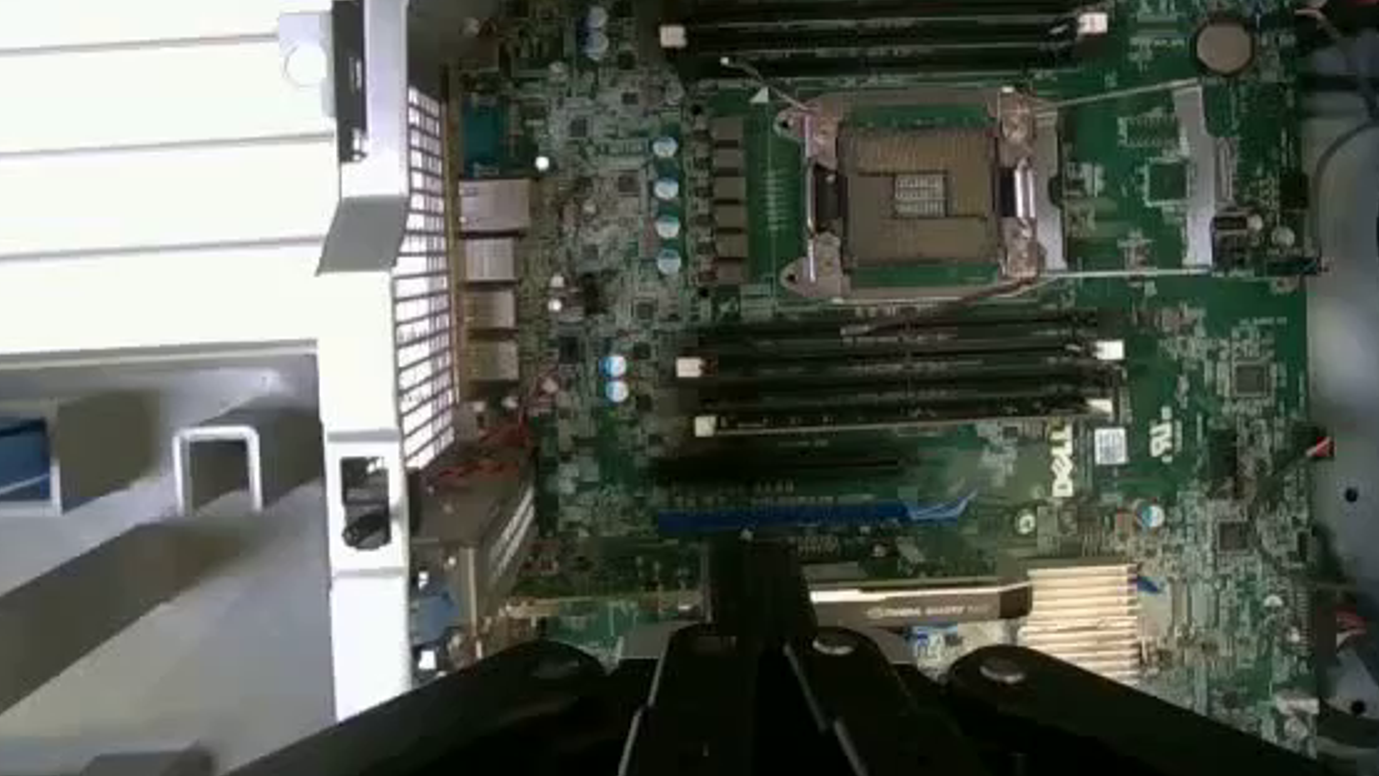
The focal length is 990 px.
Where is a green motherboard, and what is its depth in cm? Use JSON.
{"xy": [1063, 492], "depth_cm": 36.1}
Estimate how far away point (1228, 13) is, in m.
0.358
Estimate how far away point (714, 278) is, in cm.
35.7
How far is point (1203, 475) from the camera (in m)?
0.361
